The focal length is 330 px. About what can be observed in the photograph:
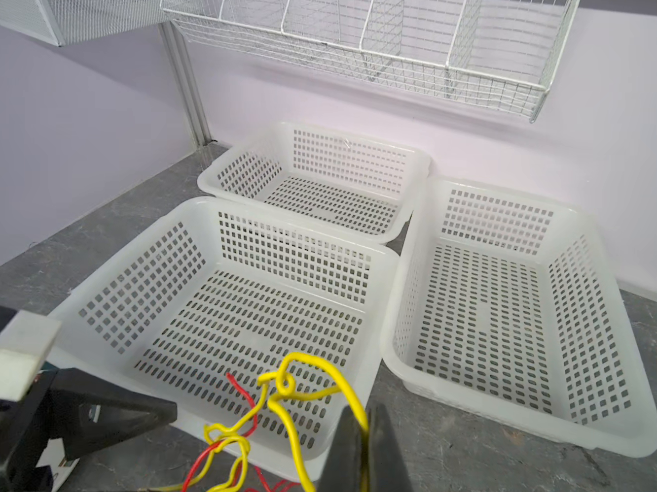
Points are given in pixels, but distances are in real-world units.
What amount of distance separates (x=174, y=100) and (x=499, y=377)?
33.99 inches

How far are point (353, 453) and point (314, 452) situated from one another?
1.129 ft

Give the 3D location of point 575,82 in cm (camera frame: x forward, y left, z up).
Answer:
(42.4, -34.5, 21.4)

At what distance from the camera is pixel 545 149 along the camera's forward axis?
19.36 inches

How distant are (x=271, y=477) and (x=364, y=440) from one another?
342mm

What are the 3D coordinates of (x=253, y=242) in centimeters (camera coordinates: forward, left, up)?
(52.3, 11.2, 0.7)

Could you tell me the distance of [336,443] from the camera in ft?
0.25

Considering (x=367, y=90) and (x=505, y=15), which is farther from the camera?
(x=367, y=90)

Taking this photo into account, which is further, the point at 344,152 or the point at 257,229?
the point at 344,152

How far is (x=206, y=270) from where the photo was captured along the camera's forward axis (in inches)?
21.90

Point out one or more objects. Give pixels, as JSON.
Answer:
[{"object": "thin yellow cable", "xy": [292, 426]}]

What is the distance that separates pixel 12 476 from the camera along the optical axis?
0.689 feet

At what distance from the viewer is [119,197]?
0.72 metres

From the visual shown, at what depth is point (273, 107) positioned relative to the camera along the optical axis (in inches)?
29.35

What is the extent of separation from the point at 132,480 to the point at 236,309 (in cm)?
20.5

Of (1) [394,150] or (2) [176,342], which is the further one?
(1) [394,150]

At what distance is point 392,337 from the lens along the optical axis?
34.5 centimetres

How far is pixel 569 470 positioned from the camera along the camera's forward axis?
346 millimetres
